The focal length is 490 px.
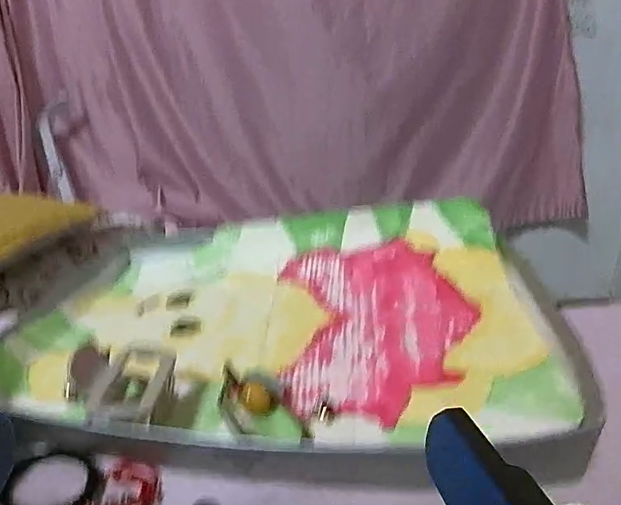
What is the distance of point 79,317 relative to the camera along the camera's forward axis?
1.176 ft

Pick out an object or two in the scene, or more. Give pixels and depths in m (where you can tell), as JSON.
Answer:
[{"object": "black hair ring", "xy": [45, 486]}, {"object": "floral-lined grey tray", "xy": [582, 376], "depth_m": 0.218}]

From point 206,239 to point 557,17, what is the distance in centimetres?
123.1

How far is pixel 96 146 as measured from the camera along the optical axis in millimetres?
1376

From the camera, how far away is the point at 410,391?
0.854ft

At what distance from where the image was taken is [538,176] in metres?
1.288

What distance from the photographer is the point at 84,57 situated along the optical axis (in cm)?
126.1

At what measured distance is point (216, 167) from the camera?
1.375 m

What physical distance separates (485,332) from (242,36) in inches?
44.22

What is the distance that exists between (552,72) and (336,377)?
1262 mm

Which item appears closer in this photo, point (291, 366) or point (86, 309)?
point (291, 366)

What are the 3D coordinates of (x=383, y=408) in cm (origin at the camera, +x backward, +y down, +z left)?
(-25.0, 8.2, -4.1)

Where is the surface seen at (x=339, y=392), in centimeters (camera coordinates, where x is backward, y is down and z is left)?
(-26.4, 7.7, -1.7)

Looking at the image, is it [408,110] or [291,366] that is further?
[408,110]

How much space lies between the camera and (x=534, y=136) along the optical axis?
49.00 inches

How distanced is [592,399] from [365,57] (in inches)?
44.86

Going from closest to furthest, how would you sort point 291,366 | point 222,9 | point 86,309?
1. point 291,366
2. point 86,309
3. point 222,9

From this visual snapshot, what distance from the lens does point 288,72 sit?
4.030 feet
